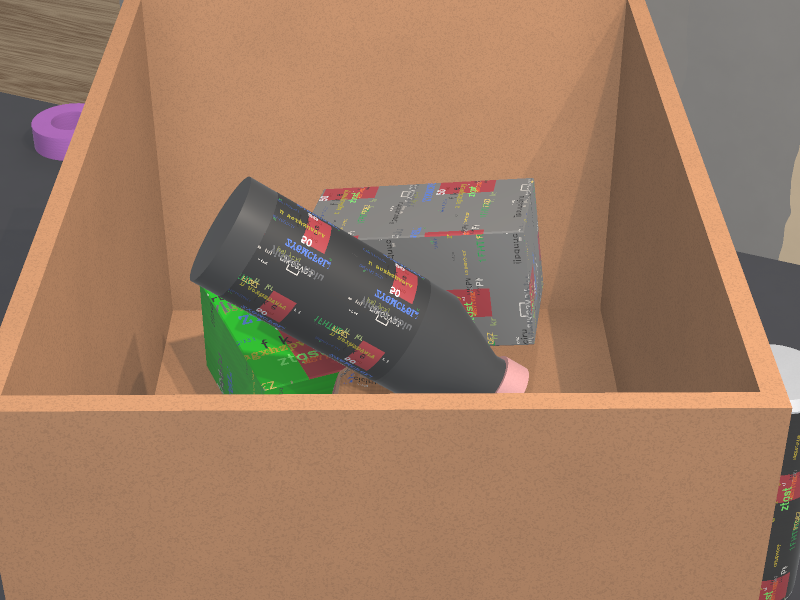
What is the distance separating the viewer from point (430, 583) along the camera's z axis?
0.602 meters

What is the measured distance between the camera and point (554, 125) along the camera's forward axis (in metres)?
0.926

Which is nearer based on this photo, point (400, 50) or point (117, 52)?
point (117, 52)

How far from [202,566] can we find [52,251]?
0.153 meters

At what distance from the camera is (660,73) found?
0.793 metres

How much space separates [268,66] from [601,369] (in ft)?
0.903

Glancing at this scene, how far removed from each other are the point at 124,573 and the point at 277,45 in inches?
15.57

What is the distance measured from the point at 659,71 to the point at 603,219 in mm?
181

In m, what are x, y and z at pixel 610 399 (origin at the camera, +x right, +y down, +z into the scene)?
(0.077, 0.037, 0.559)

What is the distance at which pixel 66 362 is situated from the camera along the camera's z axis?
2.213 feet

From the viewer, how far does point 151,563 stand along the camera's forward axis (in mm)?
595

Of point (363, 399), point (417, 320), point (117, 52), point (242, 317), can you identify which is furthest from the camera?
point (242, 317)

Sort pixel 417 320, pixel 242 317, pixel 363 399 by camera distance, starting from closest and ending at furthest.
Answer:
pixel 363 399 < pixel 417 320 < pixel 242 317

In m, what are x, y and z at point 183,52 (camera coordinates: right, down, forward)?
(-0.128, -0.146, 0.898)

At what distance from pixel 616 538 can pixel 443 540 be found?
0.067 metres

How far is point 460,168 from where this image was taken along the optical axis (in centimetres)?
94.2

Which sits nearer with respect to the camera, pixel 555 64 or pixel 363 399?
pixel 363 399

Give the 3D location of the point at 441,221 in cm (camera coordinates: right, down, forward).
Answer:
(2.2, -4.2, 80.7)

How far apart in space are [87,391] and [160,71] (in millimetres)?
257

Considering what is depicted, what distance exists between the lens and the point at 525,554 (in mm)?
594

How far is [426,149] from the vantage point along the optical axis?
0.935 metres

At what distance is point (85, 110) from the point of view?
0.758 meters
